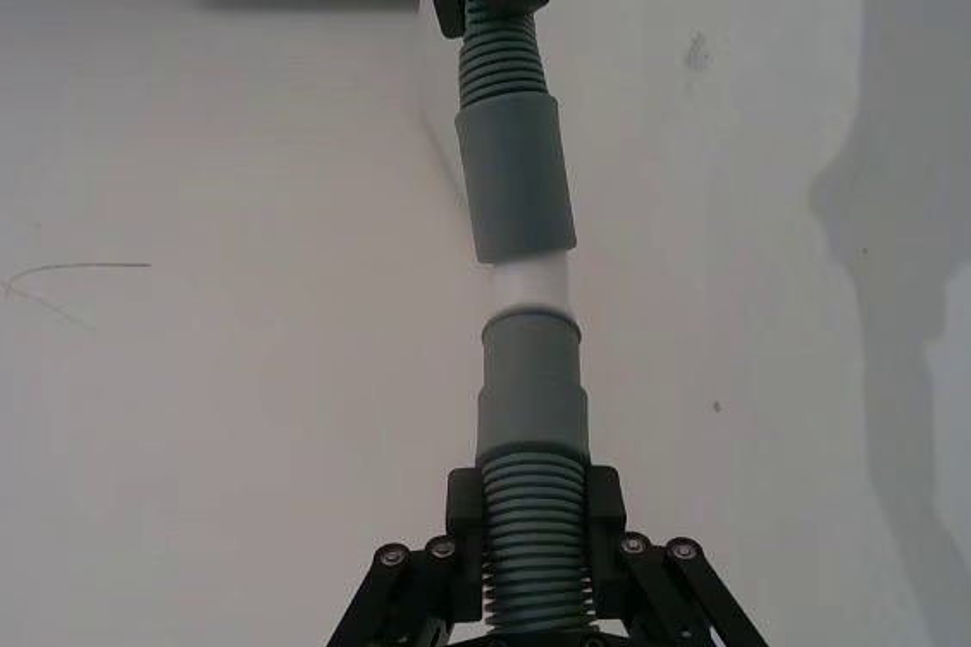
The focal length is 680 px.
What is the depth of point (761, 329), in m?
0.315
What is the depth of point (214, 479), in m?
0.521
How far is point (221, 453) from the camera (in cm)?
53.2
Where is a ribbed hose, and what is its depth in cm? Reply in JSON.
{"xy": [538, 592], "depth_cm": 16.3}
